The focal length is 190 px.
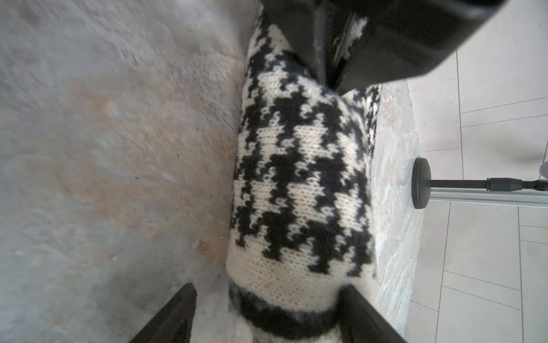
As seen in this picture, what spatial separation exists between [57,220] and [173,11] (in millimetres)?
108

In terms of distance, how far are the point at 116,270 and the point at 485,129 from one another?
2.209 ft

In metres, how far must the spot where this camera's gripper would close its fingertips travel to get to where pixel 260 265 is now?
0.02

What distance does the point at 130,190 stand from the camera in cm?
9.1

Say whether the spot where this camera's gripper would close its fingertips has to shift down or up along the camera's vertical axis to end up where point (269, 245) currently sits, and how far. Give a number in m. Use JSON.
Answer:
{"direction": "up", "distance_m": 0.024}

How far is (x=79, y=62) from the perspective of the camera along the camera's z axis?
79 mm

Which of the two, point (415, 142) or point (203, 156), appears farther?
point (415, 142)

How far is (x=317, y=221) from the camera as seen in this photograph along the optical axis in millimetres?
81

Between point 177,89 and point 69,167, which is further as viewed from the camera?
point 177,89

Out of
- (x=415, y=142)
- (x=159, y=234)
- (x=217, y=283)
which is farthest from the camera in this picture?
(x=415, y=142)

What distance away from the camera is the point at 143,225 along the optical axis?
0.308ft

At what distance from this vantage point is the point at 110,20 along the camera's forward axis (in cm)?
8.5

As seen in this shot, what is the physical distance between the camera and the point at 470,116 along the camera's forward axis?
0.42m

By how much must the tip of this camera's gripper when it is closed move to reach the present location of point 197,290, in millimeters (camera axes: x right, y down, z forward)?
(-41, 10, 17)

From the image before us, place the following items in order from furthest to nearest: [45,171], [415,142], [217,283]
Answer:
[415,142]
[217,283]
[45,171]

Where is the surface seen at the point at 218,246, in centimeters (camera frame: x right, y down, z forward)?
(-3.0, 3.9, 12.1)

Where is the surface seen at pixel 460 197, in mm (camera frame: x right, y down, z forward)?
(552, 46, 546)

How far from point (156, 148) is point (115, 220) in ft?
0.12

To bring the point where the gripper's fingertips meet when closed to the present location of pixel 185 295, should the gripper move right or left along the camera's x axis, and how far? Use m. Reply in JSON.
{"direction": "left", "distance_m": 0.036}

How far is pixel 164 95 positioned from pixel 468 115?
0.60m

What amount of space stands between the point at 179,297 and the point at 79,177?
62 millimetres

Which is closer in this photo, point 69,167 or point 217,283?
point 69,167

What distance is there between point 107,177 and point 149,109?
0.04m

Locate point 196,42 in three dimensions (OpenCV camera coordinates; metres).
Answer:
(-0.040, -0.074, 0.111)

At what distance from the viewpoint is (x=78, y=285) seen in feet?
0.26

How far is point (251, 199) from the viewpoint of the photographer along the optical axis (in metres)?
0.09

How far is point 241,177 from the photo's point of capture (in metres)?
0.10
